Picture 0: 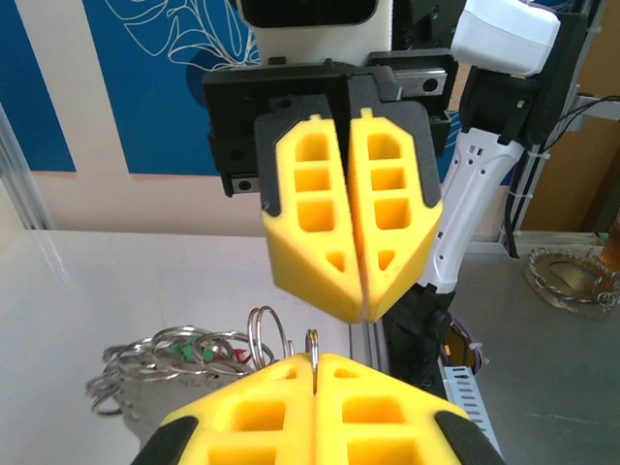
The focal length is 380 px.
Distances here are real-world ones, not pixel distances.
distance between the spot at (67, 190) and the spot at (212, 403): 898 mm
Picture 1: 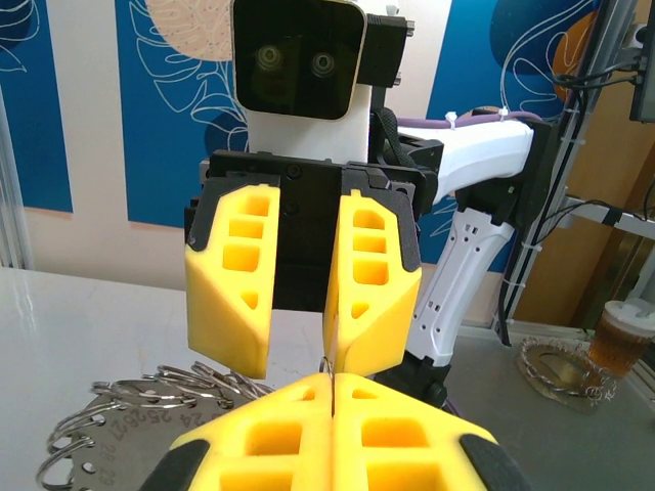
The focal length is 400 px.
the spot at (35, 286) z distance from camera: 769 mm
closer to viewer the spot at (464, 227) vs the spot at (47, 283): the spot at (464, 227)
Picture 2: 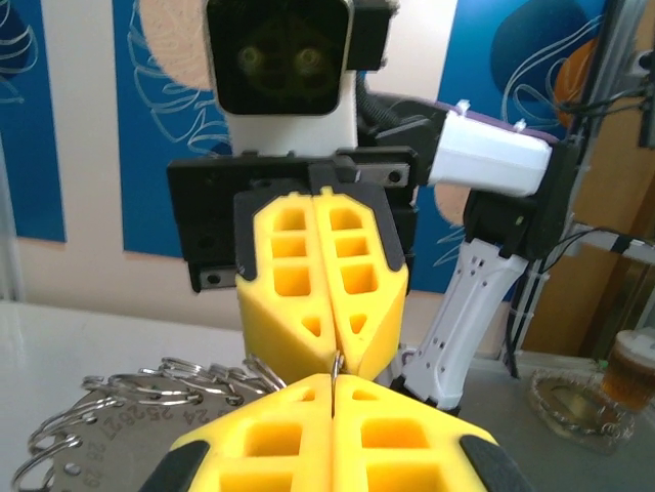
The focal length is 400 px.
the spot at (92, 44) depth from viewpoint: 651 mm
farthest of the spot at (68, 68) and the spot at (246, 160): the spot at (68, 68)
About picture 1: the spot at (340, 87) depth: 141 mm
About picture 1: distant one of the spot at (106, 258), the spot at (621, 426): the spot at (106, 258)
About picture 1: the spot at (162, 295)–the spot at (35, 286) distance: 235 mm
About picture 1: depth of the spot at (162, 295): 802 mm
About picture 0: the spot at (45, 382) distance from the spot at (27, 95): 516 mm
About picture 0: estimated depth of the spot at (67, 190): 805 mm
